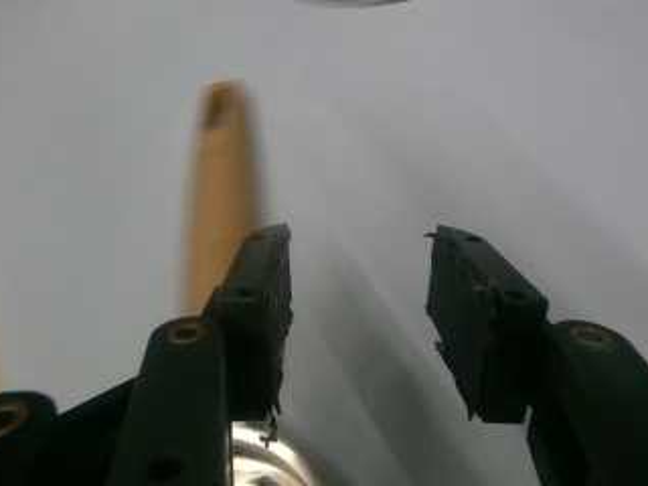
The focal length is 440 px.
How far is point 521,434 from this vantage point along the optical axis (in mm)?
124

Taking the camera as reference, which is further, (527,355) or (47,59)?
(47,59)

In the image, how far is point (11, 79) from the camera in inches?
8.45

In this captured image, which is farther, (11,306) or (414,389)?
(11,306)

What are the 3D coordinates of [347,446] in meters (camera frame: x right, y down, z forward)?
(0.007, 0.060, 0.129)

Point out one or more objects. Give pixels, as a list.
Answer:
- handle (217, 193)

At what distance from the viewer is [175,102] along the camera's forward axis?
0.639ft

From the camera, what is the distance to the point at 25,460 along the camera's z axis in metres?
0.05

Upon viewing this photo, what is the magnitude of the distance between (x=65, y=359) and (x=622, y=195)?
0.655 feet

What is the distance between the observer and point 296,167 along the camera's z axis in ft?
0.56

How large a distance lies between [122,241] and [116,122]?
0.202 ft

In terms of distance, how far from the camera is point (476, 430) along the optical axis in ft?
0.41

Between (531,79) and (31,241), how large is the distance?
0.21 m

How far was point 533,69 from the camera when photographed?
179mm

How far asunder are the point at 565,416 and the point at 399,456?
0.08 m

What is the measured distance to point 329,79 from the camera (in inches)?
7.45

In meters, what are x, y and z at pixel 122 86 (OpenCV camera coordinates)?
(-0.094, -0.073, 0.203)

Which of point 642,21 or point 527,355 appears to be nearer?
point 527,355
